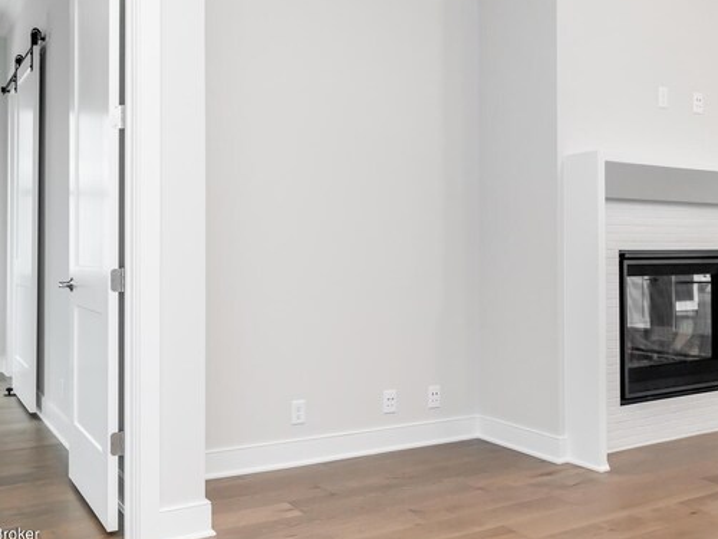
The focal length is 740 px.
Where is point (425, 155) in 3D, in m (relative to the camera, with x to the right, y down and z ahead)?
(0.35, -0.60, 3.91)

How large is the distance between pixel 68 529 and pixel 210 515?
0.51m

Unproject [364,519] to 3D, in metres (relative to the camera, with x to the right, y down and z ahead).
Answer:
(0.02, 0.93, 2.76)

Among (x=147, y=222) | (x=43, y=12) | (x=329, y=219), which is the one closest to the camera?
(x=147, y=222)

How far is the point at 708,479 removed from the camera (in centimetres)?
328

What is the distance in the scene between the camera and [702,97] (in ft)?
13.8

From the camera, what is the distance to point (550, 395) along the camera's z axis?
361 centimetres

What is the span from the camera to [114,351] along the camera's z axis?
100 inches

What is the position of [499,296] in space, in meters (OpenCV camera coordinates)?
(0.74, 0.14, 3.93)

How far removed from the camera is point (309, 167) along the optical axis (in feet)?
11.7

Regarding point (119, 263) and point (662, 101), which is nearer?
point (119, 263)

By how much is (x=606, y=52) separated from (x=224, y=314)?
90.5 inches

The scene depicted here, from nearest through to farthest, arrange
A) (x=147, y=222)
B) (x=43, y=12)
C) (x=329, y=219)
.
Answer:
(x=147, y=222) < (x=329, y=219) < (x=43, y=12)

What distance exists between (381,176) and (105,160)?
5.05 feet

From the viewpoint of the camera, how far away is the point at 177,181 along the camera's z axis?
8.44 feet

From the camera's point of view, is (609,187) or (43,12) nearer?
(609,187)

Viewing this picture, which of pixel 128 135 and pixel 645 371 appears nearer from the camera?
pixel 128 135

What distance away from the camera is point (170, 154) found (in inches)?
101

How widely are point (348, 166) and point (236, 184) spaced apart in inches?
23.9

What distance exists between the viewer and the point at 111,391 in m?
2.55

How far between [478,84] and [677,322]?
1691mm

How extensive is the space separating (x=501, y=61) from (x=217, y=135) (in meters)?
1.59

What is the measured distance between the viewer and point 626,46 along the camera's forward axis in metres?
3.84
